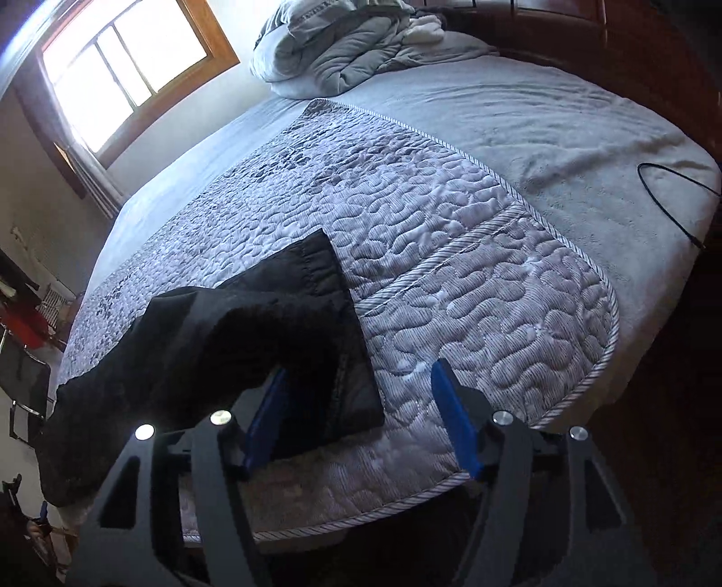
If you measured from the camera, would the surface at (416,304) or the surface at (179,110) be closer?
surface at (416,304)

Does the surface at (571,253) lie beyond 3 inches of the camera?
yes

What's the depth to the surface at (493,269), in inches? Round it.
8

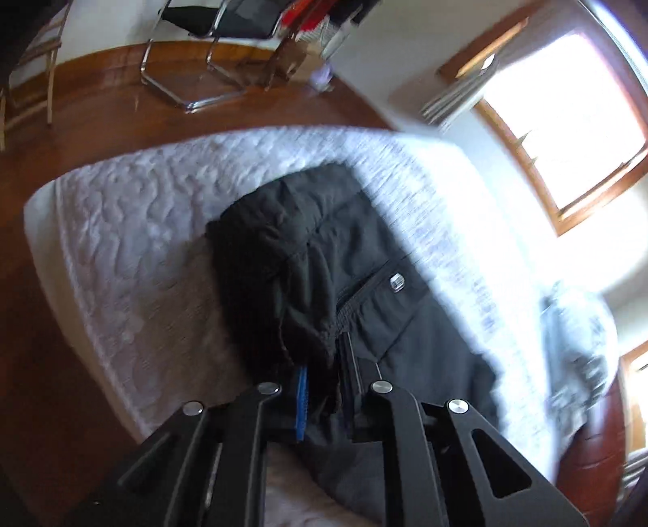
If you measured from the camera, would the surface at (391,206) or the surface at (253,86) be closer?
surface at (391,206)

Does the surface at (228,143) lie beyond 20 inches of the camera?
no

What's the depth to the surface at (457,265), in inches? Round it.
18

